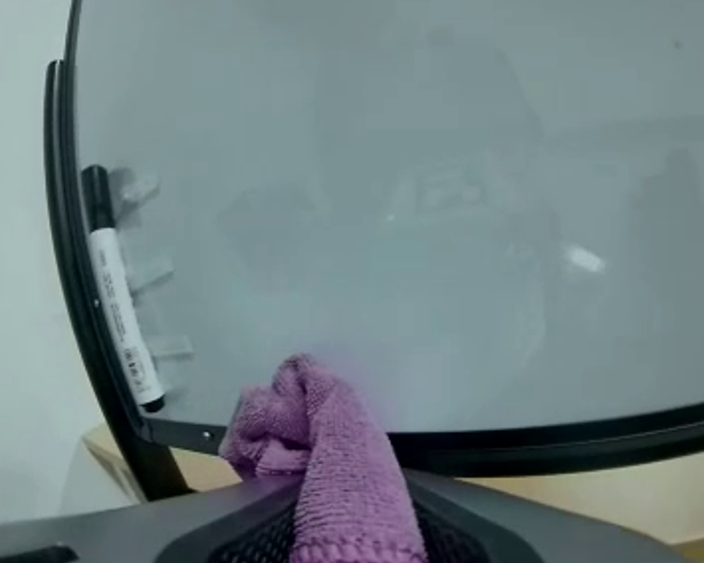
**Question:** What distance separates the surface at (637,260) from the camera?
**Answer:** 89 millimeters

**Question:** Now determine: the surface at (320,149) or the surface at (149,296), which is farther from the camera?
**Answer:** the surface at (149,296)

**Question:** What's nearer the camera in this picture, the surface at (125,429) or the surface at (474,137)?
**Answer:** the surface at (474,137)

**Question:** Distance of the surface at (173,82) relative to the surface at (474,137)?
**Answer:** 144 millimeters

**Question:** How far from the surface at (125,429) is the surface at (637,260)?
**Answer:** 327 millimeters

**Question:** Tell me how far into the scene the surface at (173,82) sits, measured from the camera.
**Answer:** 128 millimeters

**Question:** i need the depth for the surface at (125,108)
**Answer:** 145 millimeters

